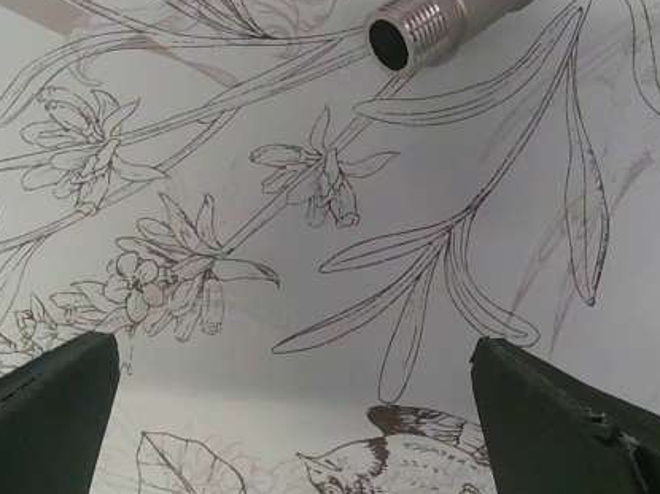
How far away from the viewer does the point at x=132, y=466 sit?
approx. 193 mm
Find the depth of the point at x=635, y=375.
approx. 192 mm
Say whether the point at x=417, y=447 is located less than 100 mm from the camera that shot this. (Y/N)
N
Depth of the point at x=341, y=288 from the viewer?
approx. 198 mm
How far from the point at x=159, y=369 is the point at x=528, y=439?
approx. 121 mm
Taking the point at x=528, y=439 as the closer one, how much farther is the point at x=649, y=399?
approx. 74 mm
